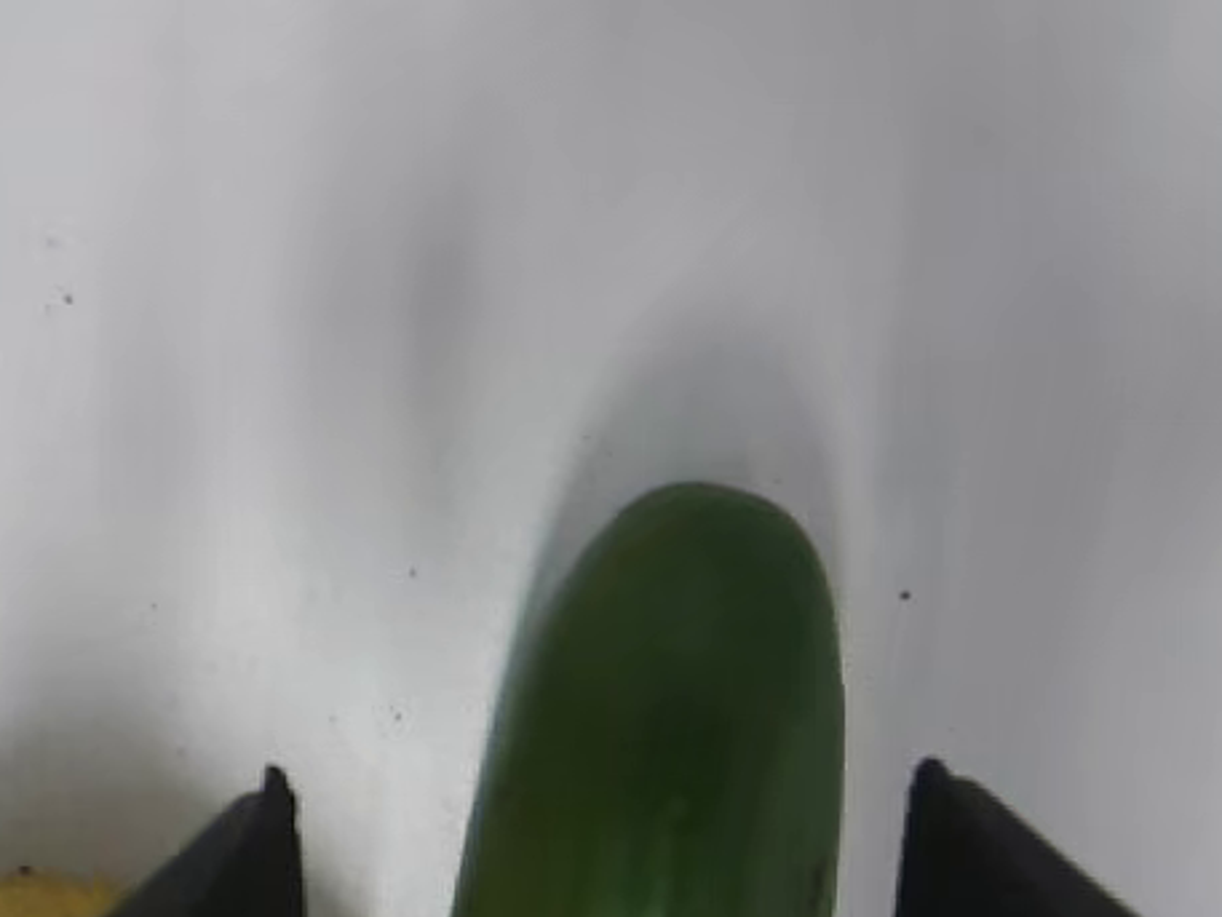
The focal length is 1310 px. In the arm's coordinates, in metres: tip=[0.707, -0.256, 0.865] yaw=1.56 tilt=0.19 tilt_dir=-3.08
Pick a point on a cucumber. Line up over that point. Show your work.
Cucumber: at (645, 907)
Going straight down, the gripper lands at: (599, 796)
Gap right in the image: about 0.004 m
Gap up in the image: about -0.011 m
Image right, in the arm's axes = (cos(yaw), sin(yaw)) = (cos(1.56), sin(1.56)) = (0.011, 1.000)
Image up, in the arm's axes = (-sin(yaw), cos(yaw)) = (-1.000, 0.011)
Move = gap right * image right + gap up * image up = 0.004 * (0.011, 1.000) + (-0.011) * (-1.000, 0.011) = (0.011, 0.004) m
Goal = tip + move = (0.707, -0.256) + (0.011, 0.004) = (0.718, -0.252) m
Distance to move = sqrt(0.011^2 + 0.004^2) = 0.012 m
Already lined up (within 0.02 m)? 0.012 < 0.02, so yes
